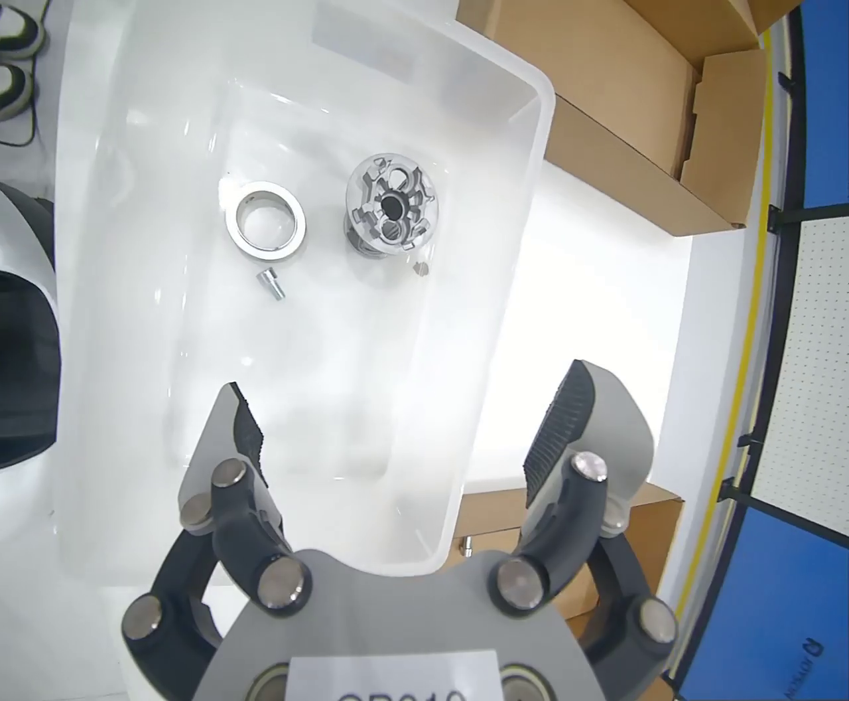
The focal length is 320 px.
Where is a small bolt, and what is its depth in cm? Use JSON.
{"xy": [269, 278], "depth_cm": 22.5}
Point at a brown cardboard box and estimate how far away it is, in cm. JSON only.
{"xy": [658, 86], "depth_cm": 32.5}
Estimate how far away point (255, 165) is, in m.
0.211
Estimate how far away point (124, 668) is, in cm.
22.4
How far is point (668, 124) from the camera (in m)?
0.335
